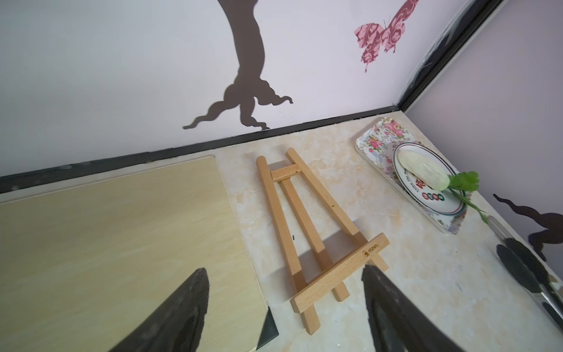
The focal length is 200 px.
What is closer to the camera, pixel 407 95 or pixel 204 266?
pixel 204 266

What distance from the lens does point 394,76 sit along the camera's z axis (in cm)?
63.2

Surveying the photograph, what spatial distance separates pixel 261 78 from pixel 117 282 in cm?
38.3

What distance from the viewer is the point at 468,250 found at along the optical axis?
44.0 centimetres

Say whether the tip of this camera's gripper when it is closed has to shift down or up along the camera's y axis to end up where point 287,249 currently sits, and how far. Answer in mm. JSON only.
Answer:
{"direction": "down", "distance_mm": 72}

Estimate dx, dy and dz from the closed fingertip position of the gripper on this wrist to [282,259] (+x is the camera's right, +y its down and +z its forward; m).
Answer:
(-0.002, 0.092, 0.233)

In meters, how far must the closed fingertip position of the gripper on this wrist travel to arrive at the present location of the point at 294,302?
0.207

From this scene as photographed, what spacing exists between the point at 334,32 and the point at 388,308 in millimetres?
452

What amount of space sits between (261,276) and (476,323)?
0.401 metres

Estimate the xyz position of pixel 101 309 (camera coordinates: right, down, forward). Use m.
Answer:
(-0.224, 0.162, 0.242)

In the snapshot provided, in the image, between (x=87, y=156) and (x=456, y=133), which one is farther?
(x=456, y=133)

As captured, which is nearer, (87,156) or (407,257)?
(87,156)

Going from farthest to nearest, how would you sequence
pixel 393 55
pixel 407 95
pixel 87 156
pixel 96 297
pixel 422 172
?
1. pixel 407 95
2. pixel 393 55
3. pixel 422 172
4. pixel 87 156
5. pixel 96 297

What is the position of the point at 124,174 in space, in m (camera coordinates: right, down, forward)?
(-0.273, 0.008, 0.337)

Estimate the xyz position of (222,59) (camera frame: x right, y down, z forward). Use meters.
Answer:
(-0.104, -0.173, 0.333)

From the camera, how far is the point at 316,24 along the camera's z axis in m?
0.367

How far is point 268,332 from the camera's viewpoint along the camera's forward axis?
27.2 centimetres

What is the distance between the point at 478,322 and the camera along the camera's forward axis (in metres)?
0.357

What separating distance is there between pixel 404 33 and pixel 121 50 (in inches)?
23.66

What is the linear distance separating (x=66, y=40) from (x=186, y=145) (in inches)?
8.64

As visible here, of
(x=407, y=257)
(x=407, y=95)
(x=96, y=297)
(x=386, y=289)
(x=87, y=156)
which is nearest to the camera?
(x=386, y=289)

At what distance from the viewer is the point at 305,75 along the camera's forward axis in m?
0.449

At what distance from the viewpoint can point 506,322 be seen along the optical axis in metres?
0.371

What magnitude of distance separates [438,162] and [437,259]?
0.259m

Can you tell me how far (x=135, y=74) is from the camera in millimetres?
288

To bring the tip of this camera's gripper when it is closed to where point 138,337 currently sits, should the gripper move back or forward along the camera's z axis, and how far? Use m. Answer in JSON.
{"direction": "back", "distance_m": 0.038}

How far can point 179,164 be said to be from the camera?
1.217ft
